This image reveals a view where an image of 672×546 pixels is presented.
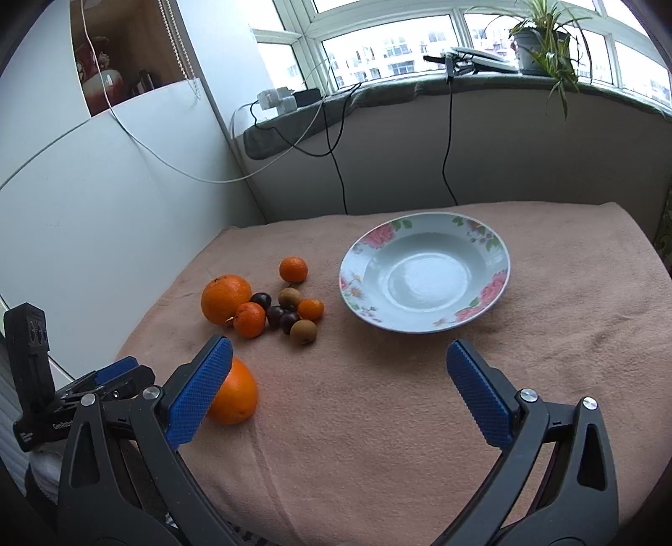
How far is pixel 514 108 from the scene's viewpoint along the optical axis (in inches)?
12.94

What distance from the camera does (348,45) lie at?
912mm

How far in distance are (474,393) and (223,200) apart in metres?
0.64

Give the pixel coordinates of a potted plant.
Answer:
[542, 46]

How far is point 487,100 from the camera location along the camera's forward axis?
343 millimetres

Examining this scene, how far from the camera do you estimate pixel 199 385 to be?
0.246 ft

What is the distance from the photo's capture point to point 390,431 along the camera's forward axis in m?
0.16

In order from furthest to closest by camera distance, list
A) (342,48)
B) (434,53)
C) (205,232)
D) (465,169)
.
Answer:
(342,48) → (434,53) → (205,232) → (465,169)

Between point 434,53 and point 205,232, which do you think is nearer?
point 205,232

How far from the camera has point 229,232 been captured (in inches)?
21.74

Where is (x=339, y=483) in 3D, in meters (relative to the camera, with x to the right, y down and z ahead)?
(0.002, 0.162, 0.140)

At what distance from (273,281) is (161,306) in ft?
0.83

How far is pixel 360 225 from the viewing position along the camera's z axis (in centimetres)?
40.6

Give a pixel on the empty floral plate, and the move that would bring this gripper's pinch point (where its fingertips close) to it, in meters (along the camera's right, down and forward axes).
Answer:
[487,290], offset (0.138, -0.013, 0.080)

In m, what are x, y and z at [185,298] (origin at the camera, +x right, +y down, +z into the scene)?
(-0.270, 0.060, 0.400)

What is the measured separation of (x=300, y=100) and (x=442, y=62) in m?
0.33

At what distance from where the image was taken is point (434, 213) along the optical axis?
0.31 metres

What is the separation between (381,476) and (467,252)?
9.54 inches

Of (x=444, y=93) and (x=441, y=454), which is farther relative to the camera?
(x=444, y=93)
